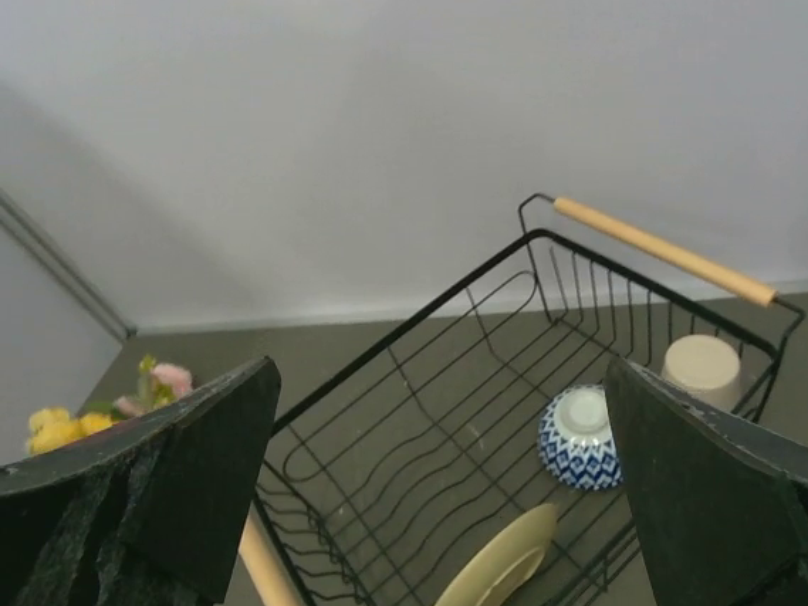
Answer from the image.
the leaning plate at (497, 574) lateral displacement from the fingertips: 3.9 centimetres right.
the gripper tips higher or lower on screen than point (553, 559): Higher.
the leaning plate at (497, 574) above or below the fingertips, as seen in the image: Below.
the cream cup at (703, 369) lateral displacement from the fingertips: 22.3 centimetres right.
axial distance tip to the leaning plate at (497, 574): 3.5 centimetres.
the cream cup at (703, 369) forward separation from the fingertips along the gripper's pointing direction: 18.1 centimetres.
